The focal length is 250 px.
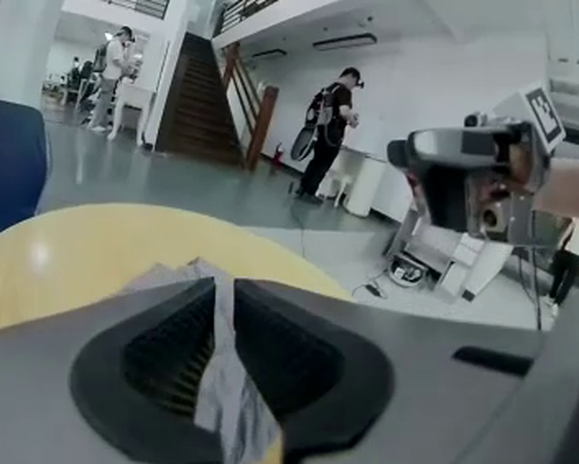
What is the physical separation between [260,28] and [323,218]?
3338 mm

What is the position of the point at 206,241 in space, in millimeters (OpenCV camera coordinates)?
(-168, 24, 501)

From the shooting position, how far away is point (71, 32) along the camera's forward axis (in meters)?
3.385

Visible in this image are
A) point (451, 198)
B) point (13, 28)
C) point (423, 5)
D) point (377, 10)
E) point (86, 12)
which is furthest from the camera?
point (86, 12)

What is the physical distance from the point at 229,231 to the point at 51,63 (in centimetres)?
796.6

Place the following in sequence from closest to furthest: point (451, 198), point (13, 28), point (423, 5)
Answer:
point (451, 198)
point (13, 28)
point (423, 5)

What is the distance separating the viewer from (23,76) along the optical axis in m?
0.474

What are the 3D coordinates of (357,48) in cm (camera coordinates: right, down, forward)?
(124.1, -275.3, 323.9)

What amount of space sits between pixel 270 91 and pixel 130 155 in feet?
7.052

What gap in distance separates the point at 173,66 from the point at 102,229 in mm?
2816

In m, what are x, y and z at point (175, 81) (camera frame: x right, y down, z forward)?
(-1.309, -1.741, 2.312)

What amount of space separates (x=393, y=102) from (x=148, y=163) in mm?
3150

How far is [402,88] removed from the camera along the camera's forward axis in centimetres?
288.3

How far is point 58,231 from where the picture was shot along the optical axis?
290mm

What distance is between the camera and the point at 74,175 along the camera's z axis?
1.313 metres

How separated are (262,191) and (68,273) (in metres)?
2.447

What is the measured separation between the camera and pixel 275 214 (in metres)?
2.130

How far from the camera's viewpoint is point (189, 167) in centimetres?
253.9

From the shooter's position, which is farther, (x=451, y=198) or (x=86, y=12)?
(x=86, y=12)

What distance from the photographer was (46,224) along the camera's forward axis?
28.3 cm

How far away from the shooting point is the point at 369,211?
3175mm

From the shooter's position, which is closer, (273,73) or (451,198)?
(451,198)

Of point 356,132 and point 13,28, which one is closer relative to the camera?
point 13,28
